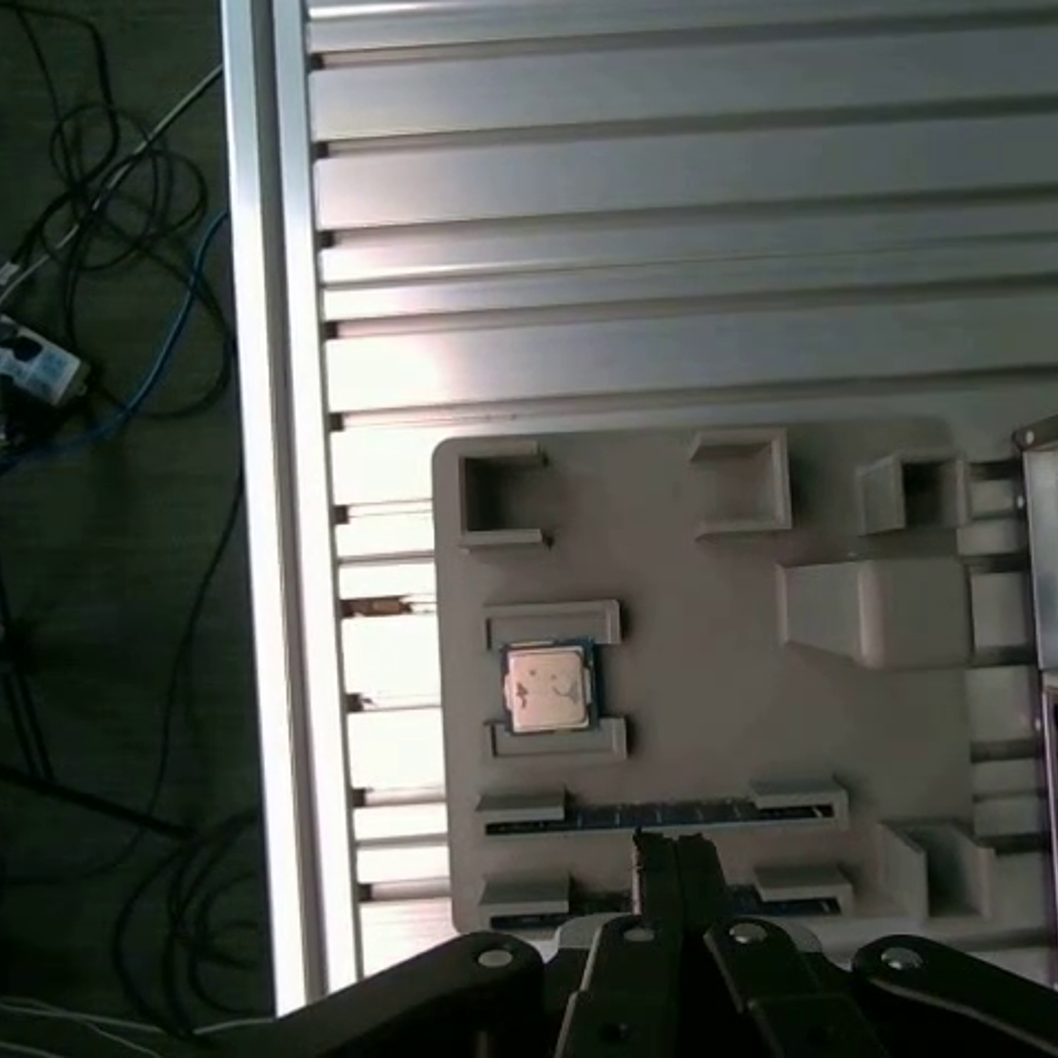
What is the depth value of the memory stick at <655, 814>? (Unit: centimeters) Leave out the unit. 35.2
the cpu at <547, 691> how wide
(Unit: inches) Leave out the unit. 1.4
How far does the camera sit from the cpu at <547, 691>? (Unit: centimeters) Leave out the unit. 34.9
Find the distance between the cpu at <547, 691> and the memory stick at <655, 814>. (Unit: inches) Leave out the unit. 2.6
